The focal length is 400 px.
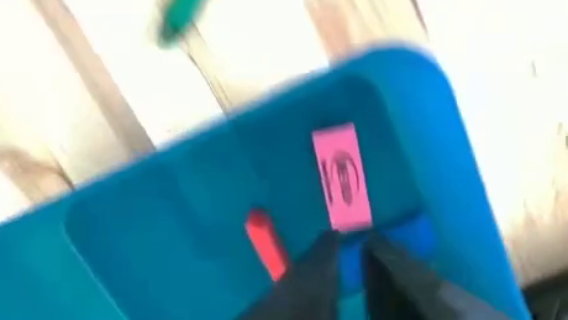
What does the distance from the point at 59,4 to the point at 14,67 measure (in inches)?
1.41

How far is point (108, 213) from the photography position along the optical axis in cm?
20.1

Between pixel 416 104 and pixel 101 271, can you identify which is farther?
pixel 101 271

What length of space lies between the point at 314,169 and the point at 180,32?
3.25 inches

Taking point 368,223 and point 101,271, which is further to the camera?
point 101,271

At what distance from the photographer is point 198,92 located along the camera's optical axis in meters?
0.183

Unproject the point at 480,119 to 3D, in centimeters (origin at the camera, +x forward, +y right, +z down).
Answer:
(17.5, 8.9, -1.9)

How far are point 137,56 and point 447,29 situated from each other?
13.3 cm

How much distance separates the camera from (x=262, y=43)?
0.574 feet

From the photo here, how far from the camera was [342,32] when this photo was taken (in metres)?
0.171

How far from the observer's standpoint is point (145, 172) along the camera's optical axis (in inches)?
7.63

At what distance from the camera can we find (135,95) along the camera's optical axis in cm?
18.5

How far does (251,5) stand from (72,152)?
10.7cm

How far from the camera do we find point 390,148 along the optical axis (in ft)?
0.592

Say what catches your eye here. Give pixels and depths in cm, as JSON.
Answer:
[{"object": "pink eraser", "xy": [340, 177], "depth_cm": 18.2}, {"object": "teal bin", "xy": [137, 239], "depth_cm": 20.3}, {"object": "red crayon", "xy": [266, 241], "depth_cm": 19.1}]

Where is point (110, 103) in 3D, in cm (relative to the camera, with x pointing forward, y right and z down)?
(18.7, -7.7, -2.5)

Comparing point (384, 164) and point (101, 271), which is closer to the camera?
point (384, 164)

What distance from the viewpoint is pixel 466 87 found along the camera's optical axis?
6.76 inches
